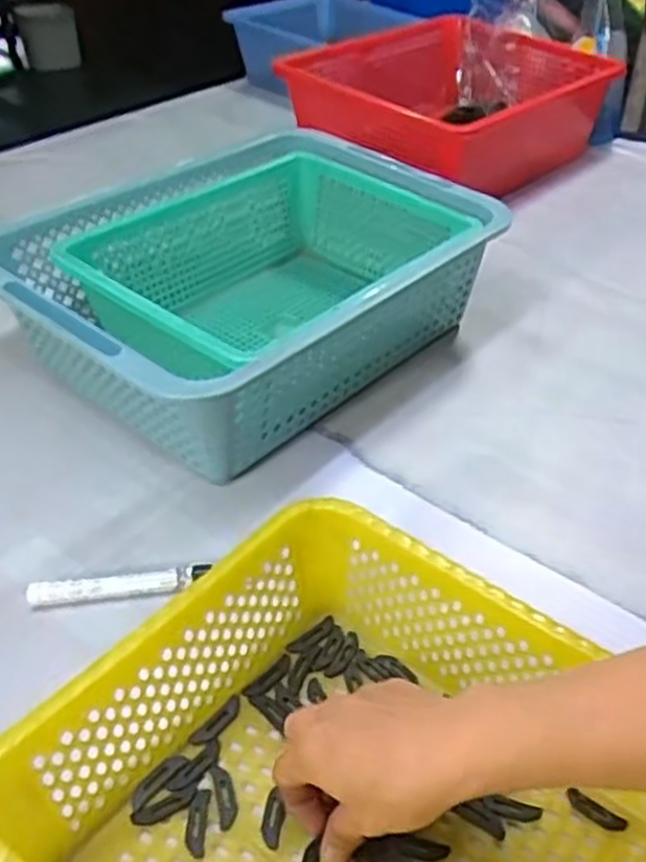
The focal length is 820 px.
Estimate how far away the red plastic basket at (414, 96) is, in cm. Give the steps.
Edge pixels: (273, 61), (582, 154)
Real span ~ 41.4 cm
Span in the image = sqrt((582 - 273)**2 + (154 - 61)**2) = 323 px
Distance = focal length * real span / span in the image = 820 * 41.4 / 323 = 105.1 cm
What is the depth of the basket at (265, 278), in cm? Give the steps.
Edge pixels: (102, 327), (439, 203)
Real span ~ 32.3 cm
Span in the image = sqrt((439 - 102)**2 + (327 - 203)**2) = 359 px
Distance = focal length * real span / span in the image = 820 * 32.3 / 359 = 73.8 cm
